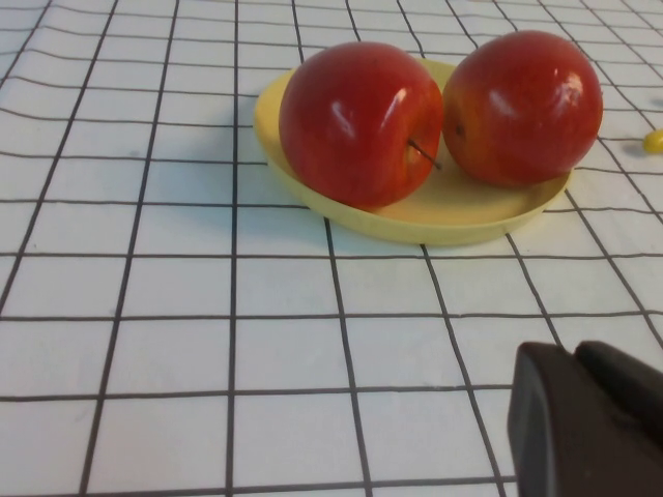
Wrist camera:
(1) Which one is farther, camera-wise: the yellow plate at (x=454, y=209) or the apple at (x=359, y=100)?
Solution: the yellow plate
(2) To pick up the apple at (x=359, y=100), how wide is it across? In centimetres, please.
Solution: Roughly 8.1 centimetres.
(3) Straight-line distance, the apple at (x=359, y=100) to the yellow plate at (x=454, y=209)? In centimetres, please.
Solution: roughly 9.2 centimetres
